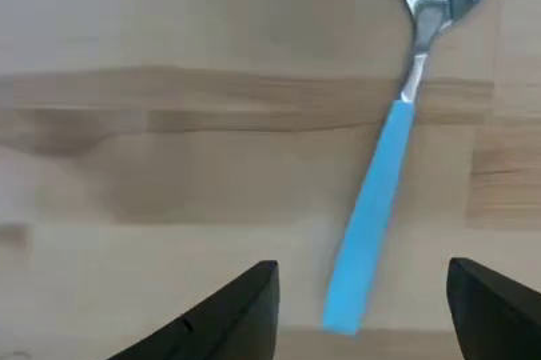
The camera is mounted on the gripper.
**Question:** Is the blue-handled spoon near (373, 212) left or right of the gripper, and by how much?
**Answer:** 0.5 centimetres to the right

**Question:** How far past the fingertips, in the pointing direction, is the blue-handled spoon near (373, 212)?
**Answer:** 5.5 centimetres

